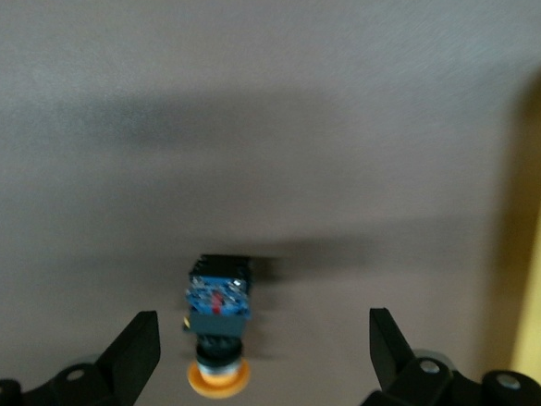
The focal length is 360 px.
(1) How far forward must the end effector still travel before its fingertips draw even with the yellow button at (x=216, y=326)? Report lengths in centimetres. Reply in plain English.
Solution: In the pointing direction, the distance still to close between the jaws and the yellow button at (x=216, y=326) is 4.1 centimetres.
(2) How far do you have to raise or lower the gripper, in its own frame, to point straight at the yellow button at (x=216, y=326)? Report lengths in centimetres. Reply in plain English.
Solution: The gripper's vertical error to the yellow button at (x=216, y=326), expressed in its own frame, is 2.8 centimetres down.
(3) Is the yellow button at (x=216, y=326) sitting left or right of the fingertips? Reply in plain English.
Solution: The yellow button at (x=216, y=326) lies to the gripper's left.
